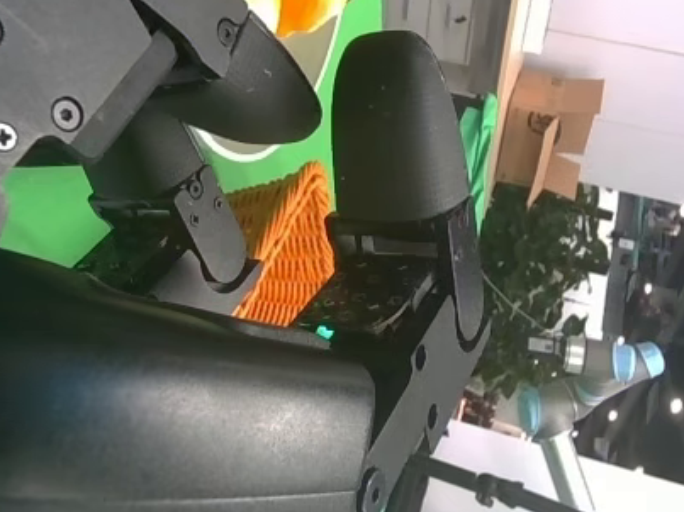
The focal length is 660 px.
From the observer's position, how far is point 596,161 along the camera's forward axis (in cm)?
260.6

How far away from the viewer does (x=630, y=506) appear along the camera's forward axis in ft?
6.230

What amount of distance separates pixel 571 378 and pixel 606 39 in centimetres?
144.8

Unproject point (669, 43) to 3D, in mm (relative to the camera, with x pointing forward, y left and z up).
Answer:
(2197, -1149, 746)

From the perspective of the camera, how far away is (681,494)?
74.46 inches

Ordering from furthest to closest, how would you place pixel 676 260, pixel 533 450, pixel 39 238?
1. pixel 676 260
2. pixel 533 450
3. pixel 39 238

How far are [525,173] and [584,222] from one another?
2.159 m

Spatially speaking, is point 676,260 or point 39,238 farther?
point 676,260

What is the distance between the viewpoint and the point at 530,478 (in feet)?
6.447

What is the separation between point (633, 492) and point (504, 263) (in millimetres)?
2488

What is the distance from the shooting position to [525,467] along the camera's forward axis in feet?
6.511

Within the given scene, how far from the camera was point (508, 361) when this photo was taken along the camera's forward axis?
13.371 ft

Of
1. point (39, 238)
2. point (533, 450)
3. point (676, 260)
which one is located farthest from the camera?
point (676, 260)

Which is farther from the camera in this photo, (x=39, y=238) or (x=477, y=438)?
(x=477, y=438)

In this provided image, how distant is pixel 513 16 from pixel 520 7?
6.2cm

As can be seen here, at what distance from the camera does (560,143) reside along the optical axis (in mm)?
2412

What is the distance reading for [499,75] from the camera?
6.641ft

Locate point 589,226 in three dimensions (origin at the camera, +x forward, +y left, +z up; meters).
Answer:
(4.327, -1.664, 0.200)

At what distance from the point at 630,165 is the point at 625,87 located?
35.8cm

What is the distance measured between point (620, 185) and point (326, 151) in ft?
7.454

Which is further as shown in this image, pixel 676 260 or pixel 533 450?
pixel 676 260

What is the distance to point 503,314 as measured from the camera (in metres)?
4.000

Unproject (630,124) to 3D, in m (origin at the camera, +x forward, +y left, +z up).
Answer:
(2.447, -1.111, 0.506)
